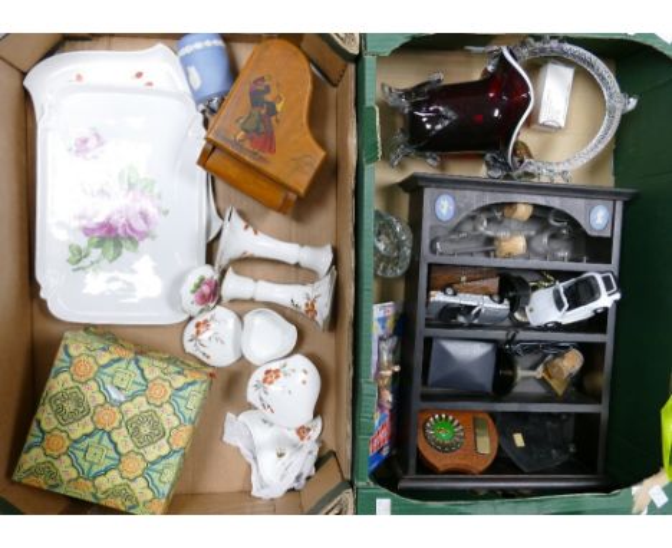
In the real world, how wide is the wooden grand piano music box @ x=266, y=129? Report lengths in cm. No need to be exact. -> 12
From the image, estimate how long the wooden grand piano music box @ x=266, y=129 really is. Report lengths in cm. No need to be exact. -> 19
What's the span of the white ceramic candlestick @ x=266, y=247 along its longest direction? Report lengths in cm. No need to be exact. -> 14
